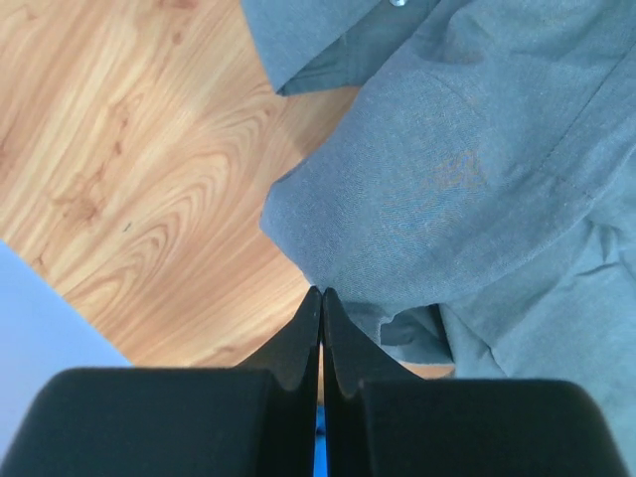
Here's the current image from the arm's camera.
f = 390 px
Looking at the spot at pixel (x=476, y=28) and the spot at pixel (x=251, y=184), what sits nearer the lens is the spot at pixel (x=476, y=28).
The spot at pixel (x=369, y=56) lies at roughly 222mm from the camera.
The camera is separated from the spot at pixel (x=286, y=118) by 249mm.
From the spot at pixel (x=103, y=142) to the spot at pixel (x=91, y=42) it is 68mm.
